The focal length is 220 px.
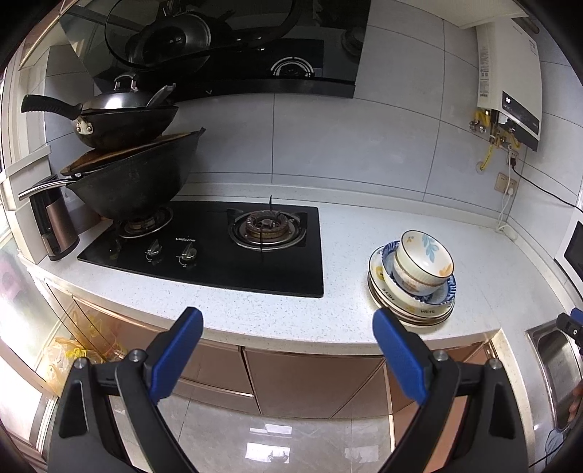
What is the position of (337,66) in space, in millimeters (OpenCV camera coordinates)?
(133, -486, 457)

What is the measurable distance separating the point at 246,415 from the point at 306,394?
0.508 metres

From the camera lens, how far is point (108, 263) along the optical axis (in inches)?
16.86

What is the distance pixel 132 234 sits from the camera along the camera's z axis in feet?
1.762

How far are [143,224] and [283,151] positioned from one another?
1.645 ft

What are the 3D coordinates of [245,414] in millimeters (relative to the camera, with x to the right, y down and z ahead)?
(-196, 769, 780)

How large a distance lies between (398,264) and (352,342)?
14.6cm

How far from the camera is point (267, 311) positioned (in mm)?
371

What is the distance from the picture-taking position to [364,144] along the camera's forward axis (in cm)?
65.6

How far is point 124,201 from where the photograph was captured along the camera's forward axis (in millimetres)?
398

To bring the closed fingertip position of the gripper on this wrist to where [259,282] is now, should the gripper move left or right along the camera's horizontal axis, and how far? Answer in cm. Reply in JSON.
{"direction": "left", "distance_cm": 5.7}

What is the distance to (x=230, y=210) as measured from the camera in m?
0.672

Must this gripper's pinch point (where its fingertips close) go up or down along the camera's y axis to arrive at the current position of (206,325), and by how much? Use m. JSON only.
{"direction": "down", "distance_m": 0.099}

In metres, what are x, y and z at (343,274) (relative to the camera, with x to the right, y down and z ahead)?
(0.114, 0.063, 0.458)

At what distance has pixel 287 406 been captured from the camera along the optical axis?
611 millimetres

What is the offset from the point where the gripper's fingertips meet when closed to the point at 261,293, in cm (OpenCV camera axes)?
(-5.2, 5.6, 27.5)

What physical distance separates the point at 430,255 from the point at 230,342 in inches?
15.80

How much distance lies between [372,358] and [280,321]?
0.196 meters

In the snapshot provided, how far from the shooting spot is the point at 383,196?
29.20 inches

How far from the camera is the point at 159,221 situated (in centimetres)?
59.6

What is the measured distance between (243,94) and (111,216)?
533 mm

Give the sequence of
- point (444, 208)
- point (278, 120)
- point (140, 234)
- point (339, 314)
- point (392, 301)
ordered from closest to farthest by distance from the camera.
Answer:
point (392, 301)
point (339, 314)
point (140, 234)
point (278, 120)
point (444, 208)

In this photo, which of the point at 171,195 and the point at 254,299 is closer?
the point at 254,299

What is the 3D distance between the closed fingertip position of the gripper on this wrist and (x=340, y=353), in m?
0.266

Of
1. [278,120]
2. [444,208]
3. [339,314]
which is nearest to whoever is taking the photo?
[339,314]
